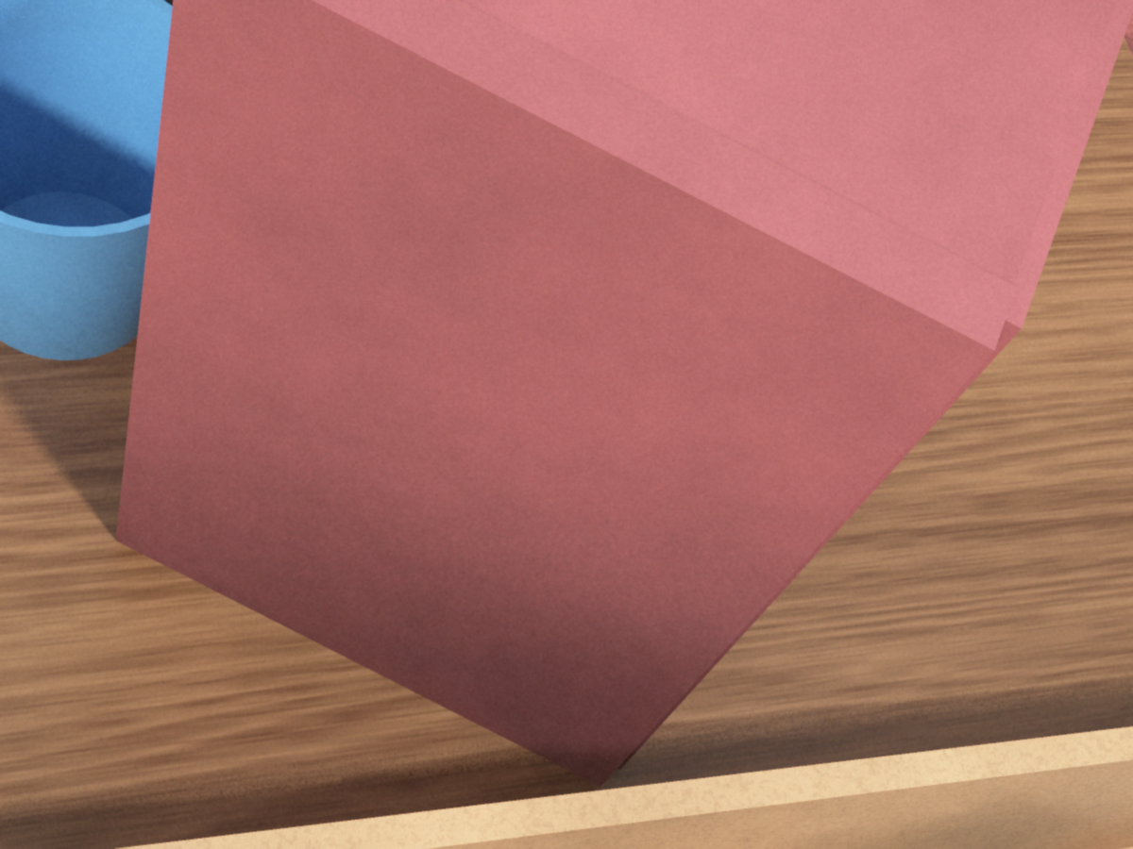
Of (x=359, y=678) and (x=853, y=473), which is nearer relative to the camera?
(x=853, y=473)

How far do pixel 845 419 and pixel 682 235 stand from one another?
0.178 feet

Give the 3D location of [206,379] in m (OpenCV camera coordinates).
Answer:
(-0.089, -0.011, 0.469)

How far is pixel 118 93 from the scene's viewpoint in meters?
0.583

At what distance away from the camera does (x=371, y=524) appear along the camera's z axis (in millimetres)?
496

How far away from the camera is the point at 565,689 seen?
530 millimetres

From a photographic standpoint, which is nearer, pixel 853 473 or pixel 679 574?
pixel 853 473

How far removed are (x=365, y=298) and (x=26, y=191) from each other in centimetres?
24.4

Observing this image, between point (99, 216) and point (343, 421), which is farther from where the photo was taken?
point (99, 216)

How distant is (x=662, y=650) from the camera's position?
0.488 m

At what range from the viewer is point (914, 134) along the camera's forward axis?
1.188 ft

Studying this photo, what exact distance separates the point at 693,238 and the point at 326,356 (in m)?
0.118

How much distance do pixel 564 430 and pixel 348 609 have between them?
5.80 inches

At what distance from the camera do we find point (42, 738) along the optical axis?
54.0 cm

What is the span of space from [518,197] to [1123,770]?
0.803 ft

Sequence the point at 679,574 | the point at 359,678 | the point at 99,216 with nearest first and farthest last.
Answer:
1. the point at 679,574
2. the point at 359,678
3. the point at 99,216

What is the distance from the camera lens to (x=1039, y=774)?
1.579 ft

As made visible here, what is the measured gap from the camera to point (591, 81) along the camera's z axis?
34.8 cm

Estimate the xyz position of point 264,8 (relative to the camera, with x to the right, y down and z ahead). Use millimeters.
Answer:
(-55, -76, 347)

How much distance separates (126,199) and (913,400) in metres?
0.335

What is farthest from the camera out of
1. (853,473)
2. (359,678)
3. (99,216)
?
(99,216)

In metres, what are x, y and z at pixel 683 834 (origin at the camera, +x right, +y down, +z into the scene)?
(0.029, 0.101, 0.467)

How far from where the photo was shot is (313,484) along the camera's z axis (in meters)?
0.491
